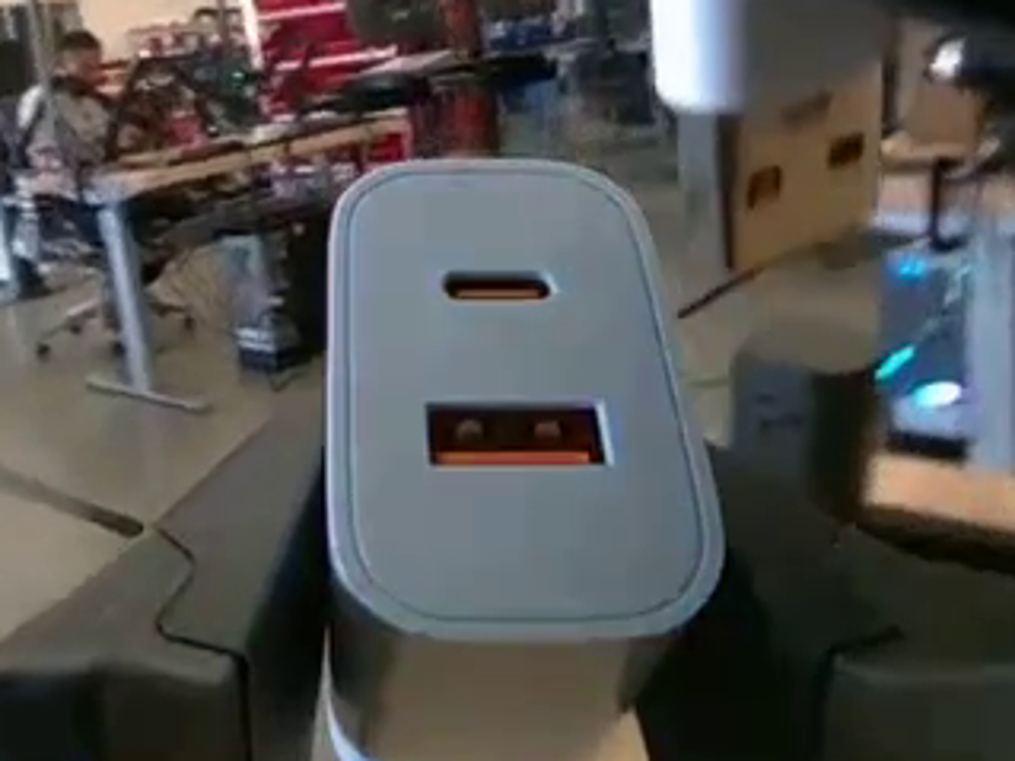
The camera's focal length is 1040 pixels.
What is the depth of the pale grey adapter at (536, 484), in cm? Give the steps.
Actual size ≈ 2.7 cm
Edges: (327, 482), (712, 486)
Size in pixels = √((712 − 327)² + (486 − 482)²) = 385 px
Depth = focal length × actual size ÷ size in pixels = 1040 × 2.7 ÷ 385 = 7.3 cm
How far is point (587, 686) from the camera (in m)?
0.072
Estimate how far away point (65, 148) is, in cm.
346.9
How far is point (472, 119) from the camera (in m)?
4.316
